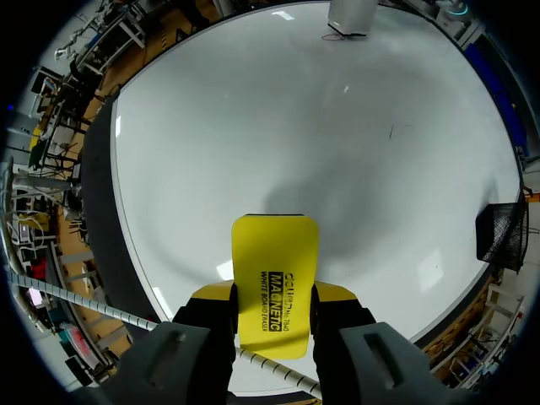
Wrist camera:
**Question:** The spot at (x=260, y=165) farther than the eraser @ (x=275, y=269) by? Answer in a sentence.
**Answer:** The depth gap between the eraser @ (x=275, y=269) and the farther spot at (x=260, y=165) is 66mm.

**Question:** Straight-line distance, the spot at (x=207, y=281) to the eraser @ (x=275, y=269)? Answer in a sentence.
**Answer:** Going straight from the spot at (x=207, y=281) to the eraser @ (x=275, y=269) covers 106mm.

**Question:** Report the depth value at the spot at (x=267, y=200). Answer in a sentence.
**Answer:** The estimated depth of the spot at (x=267, y=200) from the camera is 157mm.

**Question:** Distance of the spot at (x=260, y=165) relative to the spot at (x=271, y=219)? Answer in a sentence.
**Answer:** The actual distance between the spot at (x=271, y=219) and the spot at (x=260, y=165) is close to 80mm.

